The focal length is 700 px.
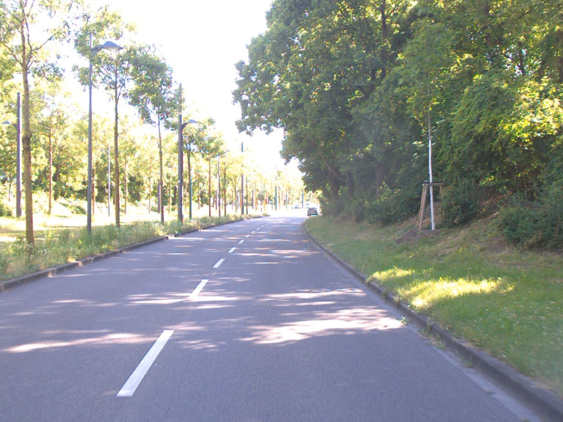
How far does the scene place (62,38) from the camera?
16880mm

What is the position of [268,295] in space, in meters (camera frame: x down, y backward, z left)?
(1.40, -12.25, 0.24)

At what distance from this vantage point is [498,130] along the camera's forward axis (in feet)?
52.6

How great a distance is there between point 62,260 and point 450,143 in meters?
10.7

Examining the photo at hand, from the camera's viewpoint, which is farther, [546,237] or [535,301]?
[546,237]

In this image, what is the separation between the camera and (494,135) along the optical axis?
16.4 meters

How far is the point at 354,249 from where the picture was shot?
1985cm

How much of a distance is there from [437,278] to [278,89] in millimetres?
27666

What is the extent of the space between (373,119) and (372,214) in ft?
14.3

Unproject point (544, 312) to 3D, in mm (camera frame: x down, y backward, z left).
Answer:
(1117, -8169, -3035)

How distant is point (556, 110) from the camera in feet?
52.0

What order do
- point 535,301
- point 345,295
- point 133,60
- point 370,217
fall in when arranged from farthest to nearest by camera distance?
point 370,217, point 133,60, point 345,295, point 535,301

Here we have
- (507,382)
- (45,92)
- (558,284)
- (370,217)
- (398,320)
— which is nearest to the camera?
(507,382)

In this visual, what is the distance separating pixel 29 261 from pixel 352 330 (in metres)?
8.36

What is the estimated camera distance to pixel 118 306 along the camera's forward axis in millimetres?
10497

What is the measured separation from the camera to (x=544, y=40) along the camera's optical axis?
23209mm

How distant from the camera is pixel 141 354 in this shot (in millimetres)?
7241

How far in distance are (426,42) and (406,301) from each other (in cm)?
1047

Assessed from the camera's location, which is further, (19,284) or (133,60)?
(133,60)

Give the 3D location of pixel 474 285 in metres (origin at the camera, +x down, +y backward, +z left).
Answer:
(1.12, -11.07, -3.02)

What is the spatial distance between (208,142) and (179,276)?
1315 inches

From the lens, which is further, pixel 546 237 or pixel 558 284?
pixel 546 237

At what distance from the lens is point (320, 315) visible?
10020 mm
